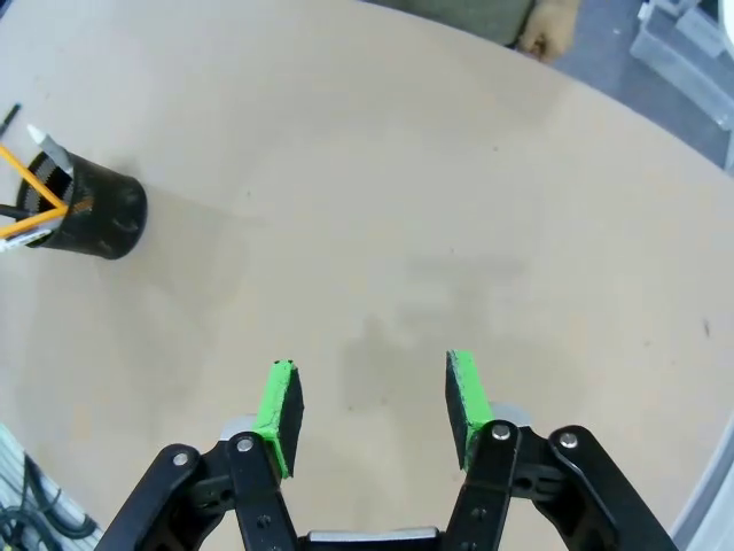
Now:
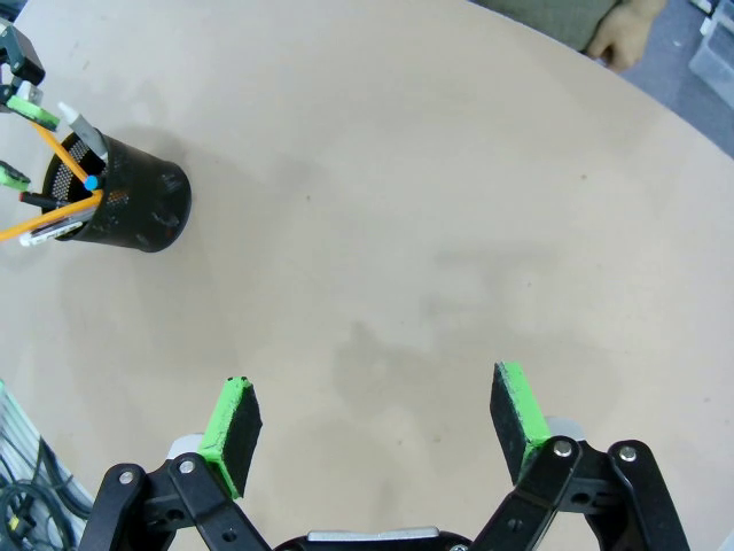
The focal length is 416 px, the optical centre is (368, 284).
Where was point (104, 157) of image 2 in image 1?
[70, 172]
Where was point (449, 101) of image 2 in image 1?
[370, 99]
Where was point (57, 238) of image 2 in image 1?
[28, 244]
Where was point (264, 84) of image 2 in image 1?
[207, 100]
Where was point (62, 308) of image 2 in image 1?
[36, 323]
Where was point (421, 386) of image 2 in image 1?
[365, 357]
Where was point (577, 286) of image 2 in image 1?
[501, 251]
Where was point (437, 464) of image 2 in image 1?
[389, 430]
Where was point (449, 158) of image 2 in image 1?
[373, 150]
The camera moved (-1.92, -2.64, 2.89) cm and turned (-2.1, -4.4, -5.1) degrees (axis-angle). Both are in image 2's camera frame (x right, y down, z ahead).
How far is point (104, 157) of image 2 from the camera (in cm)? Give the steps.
In image 1: (70, 172)
Lens distortion: too large to triangulate
Depth by eye ≈ 23.1 cm
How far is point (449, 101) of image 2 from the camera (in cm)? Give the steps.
In image 1: (370, 99)
Lens distortion: too large to triangulate
Depth by eye ≈ 27.8 cm
